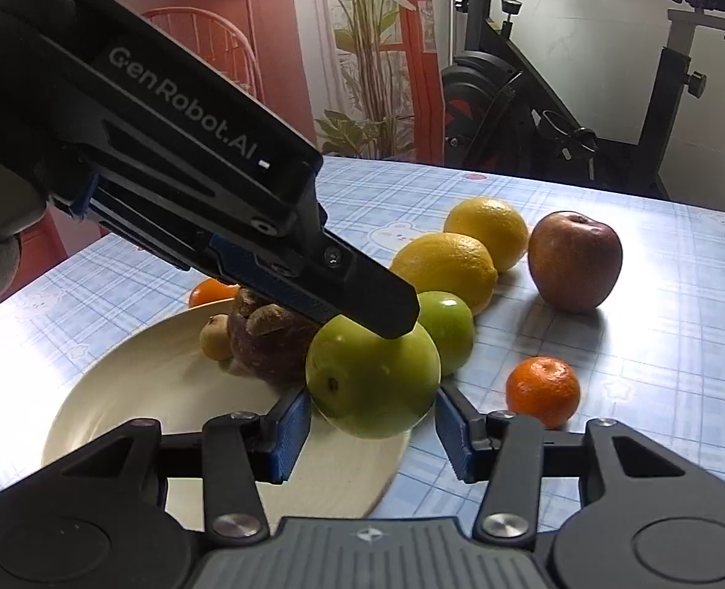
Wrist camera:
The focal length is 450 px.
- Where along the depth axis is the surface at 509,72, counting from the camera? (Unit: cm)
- 103.9 centimeters
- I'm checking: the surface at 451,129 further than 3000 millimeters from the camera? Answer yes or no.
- no
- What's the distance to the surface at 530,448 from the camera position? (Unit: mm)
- 80 millimeters
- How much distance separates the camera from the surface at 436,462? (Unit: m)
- 0.202 meters
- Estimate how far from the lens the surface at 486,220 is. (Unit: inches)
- 11.6 inches
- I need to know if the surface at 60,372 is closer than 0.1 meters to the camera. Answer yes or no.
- no
